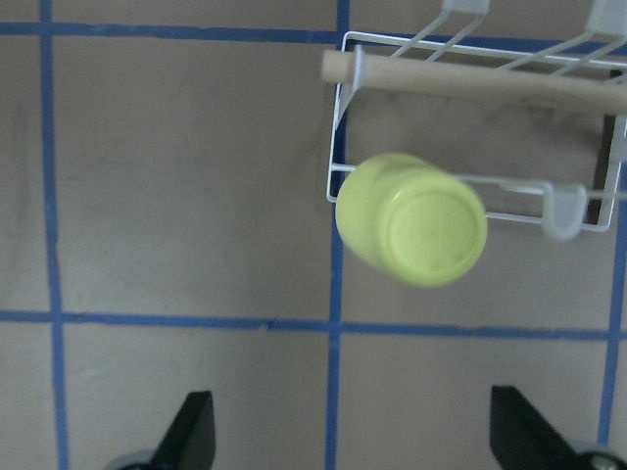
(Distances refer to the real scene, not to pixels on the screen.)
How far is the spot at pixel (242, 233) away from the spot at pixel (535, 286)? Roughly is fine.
266 mm
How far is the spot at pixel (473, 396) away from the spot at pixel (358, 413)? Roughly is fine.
108 mm
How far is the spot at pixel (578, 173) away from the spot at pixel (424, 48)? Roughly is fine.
171 mm
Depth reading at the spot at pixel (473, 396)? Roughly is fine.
422 mm
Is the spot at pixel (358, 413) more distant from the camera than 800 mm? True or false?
False
